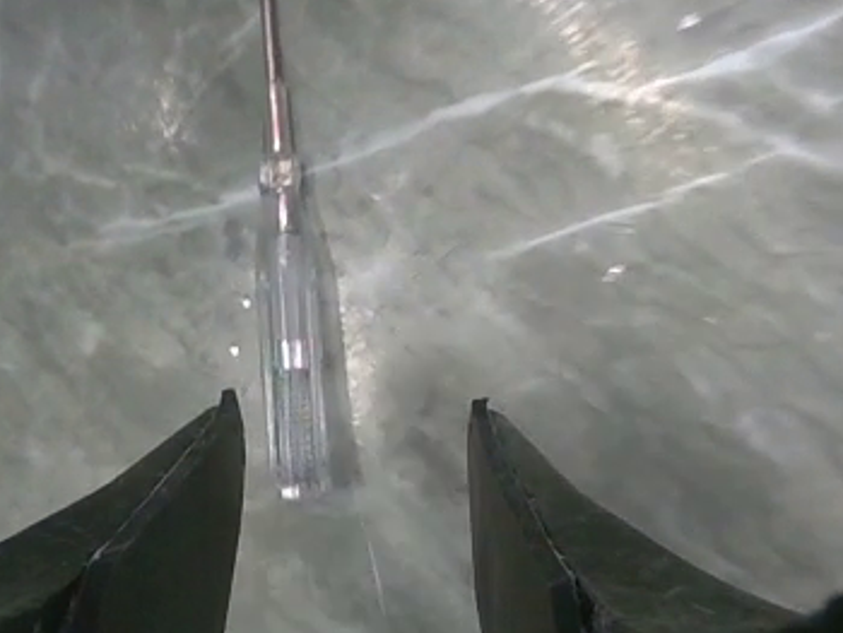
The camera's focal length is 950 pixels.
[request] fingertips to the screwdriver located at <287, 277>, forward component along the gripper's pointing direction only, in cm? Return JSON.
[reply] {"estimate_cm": 5.4}
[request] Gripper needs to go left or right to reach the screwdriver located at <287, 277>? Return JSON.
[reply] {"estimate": "left"}
